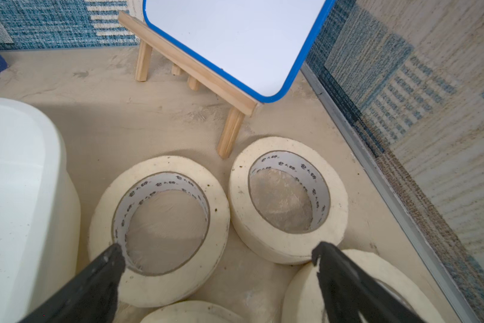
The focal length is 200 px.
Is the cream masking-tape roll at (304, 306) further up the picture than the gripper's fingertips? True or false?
False.
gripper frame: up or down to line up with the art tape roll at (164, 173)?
It's down.
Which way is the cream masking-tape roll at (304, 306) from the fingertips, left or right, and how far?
Should be 5.9 cm to the right.
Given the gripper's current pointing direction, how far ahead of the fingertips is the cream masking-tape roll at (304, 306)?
Approx. 2.0 cm.
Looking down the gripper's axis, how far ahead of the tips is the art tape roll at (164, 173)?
Something like 10.1 cm.
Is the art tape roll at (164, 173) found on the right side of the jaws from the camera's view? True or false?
false
